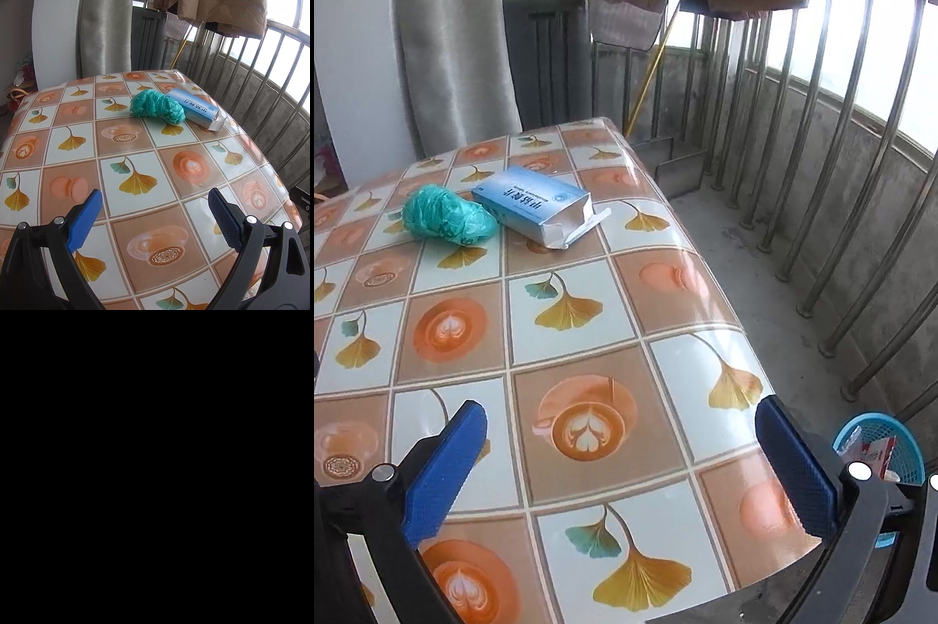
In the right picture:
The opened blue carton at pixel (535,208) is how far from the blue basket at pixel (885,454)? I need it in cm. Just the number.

63.9

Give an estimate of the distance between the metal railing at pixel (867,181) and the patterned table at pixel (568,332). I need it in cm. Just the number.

81.4

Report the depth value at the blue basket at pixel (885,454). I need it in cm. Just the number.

39.9

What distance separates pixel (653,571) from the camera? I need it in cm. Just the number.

14.4

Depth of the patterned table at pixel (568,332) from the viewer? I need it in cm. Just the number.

25.6

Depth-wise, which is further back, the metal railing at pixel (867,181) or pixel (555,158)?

metal railing at pixel (867,181)

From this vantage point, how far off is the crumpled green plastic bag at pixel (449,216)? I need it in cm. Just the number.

28.7

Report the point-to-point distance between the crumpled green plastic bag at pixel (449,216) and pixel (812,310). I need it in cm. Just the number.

98.9

